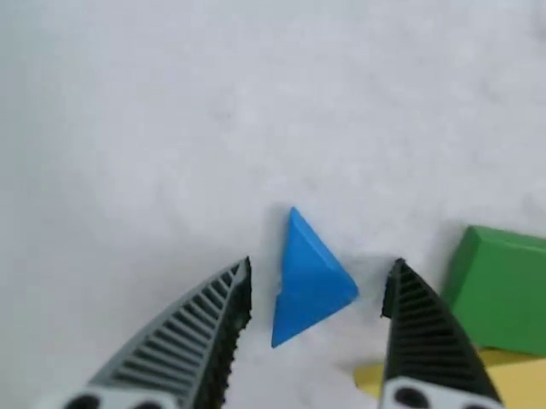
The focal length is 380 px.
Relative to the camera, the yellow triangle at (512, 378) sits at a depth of 11.6 centimetres.
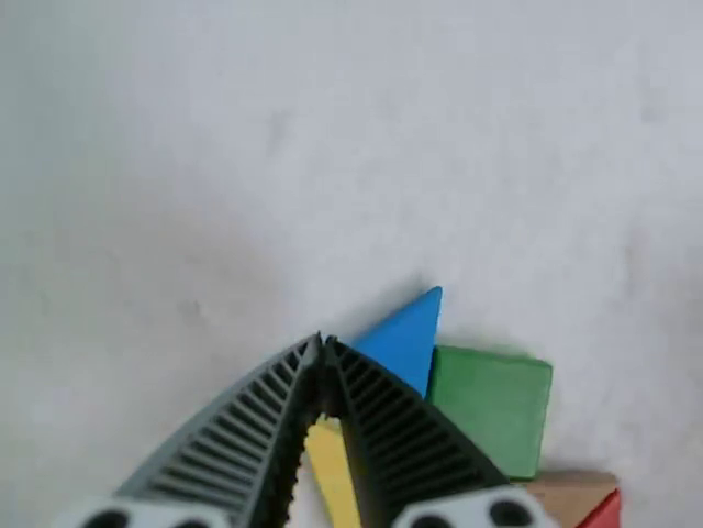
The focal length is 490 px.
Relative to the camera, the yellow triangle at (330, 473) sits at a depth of 14.1 centimetres.
